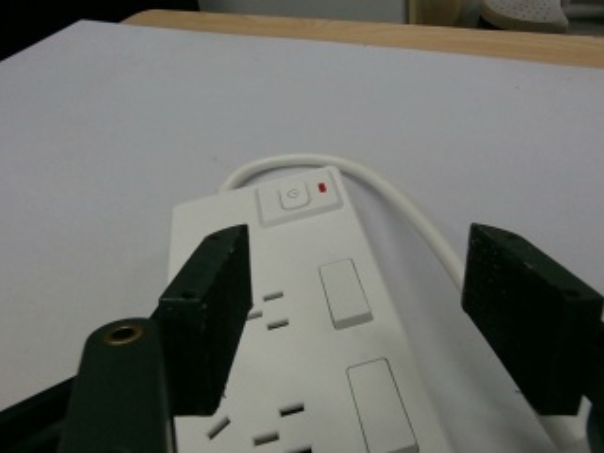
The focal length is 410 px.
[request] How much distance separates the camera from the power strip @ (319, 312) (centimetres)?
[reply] about 14.8 centimetres
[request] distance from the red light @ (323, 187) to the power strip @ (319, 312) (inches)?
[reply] about 2.6 inches
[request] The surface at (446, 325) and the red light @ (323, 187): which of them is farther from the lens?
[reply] the red light @ (323, 187)
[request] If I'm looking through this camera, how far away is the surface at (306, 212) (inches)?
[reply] about 7.2 inches
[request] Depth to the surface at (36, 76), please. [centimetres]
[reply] about 42.1 centimetres
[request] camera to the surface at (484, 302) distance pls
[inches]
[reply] about 3.7 inches
